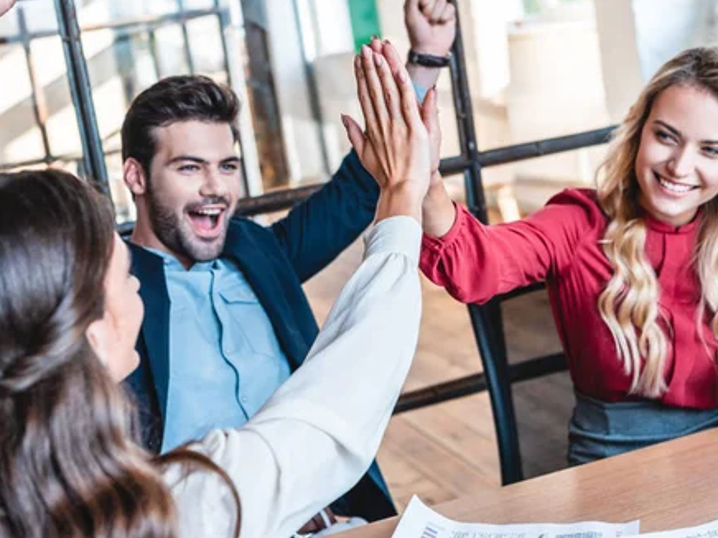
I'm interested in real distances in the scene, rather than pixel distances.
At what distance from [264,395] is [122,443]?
89 cm

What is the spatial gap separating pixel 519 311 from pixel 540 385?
0.15m

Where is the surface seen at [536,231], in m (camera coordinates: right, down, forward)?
(0.32, -0.07, 1.93)

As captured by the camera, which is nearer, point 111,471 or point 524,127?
point 111,471

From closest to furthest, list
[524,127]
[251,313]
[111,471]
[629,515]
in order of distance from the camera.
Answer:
[111,471] < [629,515] < [251,313] < [524,127]

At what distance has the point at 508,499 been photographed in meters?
1.38

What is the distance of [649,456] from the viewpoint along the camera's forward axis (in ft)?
4.80

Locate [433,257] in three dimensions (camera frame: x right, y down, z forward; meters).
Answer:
(0.13, -0.02, 1.77)

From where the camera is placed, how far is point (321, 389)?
3.47ft

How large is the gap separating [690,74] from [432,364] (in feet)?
2.71

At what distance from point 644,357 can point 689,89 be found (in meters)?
0.50

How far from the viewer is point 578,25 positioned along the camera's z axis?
2389 millimetres

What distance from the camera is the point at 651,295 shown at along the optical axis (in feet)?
6.25

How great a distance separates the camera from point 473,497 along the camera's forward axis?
4.56ft

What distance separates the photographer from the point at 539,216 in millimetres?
1986

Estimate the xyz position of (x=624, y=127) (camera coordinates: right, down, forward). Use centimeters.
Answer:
(52, -27, 206)

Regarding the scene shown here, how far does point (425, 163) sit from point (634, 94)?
1328 mm

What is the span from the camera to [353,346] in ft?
3.56

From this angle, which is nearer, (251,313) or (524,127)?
(251,313)

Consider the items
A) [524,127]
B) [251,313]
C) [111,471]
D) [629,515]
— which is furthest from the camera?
[524,127]

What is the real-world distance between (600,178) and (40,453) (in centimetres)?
142

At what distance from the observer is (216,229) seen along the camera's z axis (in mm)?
1946
